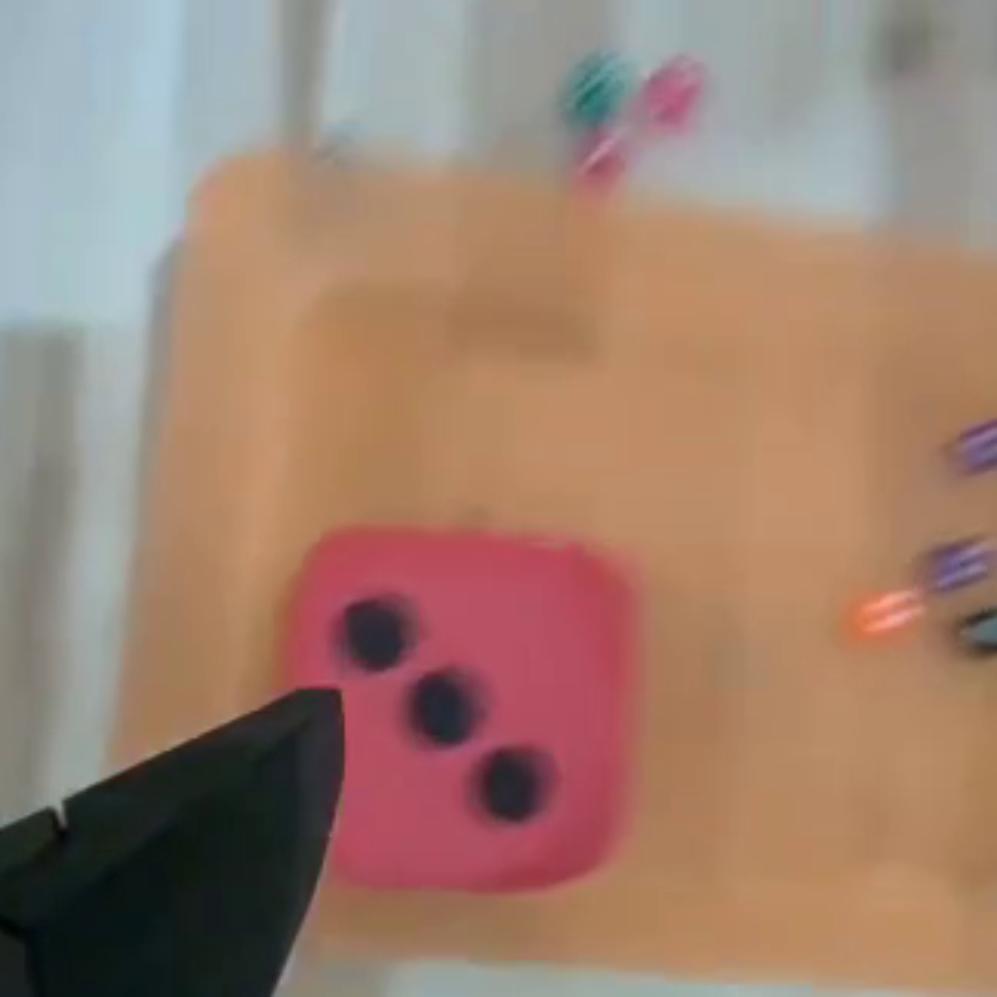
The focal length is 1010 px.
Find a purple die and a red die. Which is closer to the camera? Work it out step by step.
Purple die: at (995, 441), depth ≈ 31.1 cm
Red die: at (469, 629), depth ≈ 21.7 cm
Depths: 21.7 < 31.1
Answer: red die
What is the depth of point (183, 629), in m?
0.288
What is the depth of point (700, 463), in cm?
30.9
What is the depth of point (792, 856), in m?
0.300
